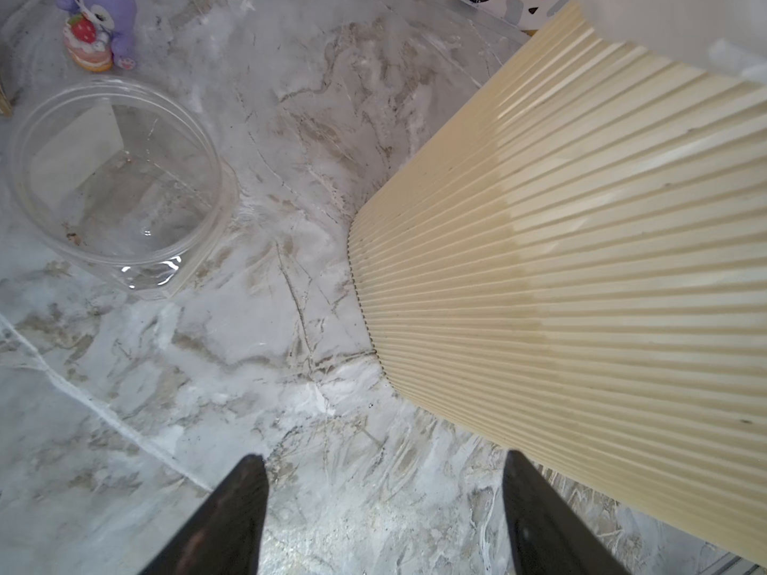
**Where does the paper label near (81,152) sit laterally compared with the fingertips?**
20.8 cm left

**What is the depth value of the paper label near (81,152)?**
About 24.6 cm

